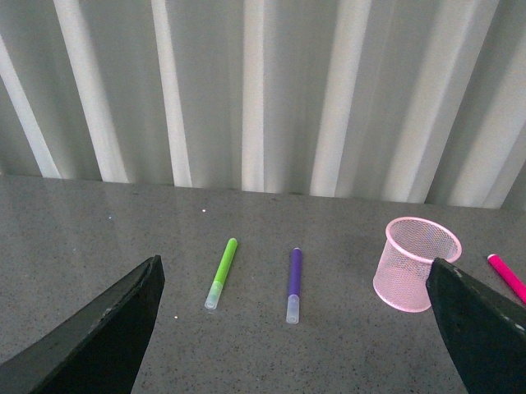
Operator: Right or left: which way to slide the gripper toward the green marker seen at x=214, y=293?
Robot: For the green marker seen at x=214, y=293, it's left.
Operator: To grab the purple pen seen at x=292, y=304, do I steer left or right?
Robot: Right!
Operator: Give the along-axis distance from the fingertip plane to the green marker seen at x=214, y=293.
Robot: Estimated 24.0 centimeters.
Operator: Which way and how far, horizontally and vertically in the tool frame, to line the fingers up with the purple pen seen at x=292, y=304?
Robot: To center the purple pen seen at x=292, y=304 on the tool axis, the gripper moves 3.1 centimeters to the right and 26.1 centimeters down.
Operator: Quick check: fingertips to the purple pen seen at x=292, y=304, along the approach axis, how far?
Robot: 22.7 centimeters ahead.
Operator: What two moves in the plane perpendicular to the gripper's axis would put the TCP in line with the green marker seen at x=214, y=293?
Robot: Go 7.2 centimeters to the left and 25.5 centimeters down.
